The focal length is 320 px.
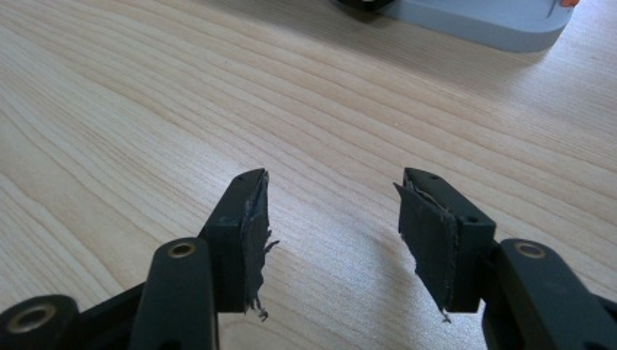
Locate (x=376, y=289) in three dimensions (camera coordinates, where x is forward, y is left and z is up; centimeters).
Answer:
(11.5, -2.5, -4.2)

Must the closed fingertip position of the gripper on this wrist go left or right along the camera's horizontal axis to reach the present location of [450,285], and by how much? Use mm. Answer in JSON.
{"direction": "right", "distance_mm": 24}

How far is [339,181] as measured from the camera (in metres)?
0.139

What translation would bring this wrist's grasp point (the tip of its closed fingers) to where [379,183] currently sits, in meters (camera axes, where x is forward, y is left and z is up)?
(0.024, -0.022, 0.003)

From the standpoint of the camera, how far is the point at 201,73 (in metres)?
0.181

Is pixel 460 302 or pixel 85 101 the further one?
pixel 85 101

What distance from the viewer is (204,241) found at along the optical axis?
0.069m

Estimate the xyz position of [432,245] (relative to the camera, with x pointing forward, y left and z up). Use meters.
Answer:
(0.078, -0.031, -0.018)

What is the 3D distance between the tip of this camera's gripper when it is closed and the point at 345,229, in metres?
0.022

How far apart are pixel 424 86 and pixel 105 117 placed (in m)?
0.169

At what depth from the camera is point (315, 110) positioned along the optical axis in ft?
0.525

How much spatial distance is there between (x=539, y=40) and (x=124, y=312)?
210 millimetres

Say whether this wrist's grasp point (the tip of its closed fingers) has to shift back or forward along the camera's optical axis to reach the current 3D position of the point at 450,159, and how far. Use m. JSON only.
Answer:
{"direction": "forward", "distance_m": 0.028}

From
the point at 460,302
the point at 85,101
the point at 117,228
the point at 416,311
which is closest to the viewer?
the point at 460,302

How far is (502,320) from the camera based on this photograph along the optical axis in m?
0.064

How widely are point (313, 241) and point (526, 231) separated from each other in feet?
0.270

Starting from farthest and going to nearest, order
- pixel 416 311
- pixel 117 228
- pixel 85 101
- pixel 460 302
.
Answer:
pixel 85 101 → pixel 117 228 → pixel 416 311 → pixel 460 302

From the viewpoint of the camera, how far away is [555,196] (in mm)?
128

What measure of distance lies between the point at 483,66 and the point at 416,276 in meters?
0.120

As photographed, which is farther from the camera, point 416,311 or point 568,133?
point 568,133

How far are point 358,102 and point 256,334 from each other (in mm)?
114

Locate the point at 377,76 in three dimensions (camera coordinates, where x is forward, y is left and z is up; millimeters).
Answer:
(169, -37, 52)

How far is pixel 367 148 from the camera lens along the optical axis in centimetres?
14.6

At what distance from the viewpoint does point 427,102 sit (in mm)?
157

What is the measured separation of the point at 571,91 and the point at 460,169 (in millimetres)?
76

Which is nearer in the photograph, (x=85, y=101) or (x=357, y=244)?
(x=357, y=244)

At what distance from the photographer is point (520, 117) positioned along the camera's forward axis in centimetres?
14.8
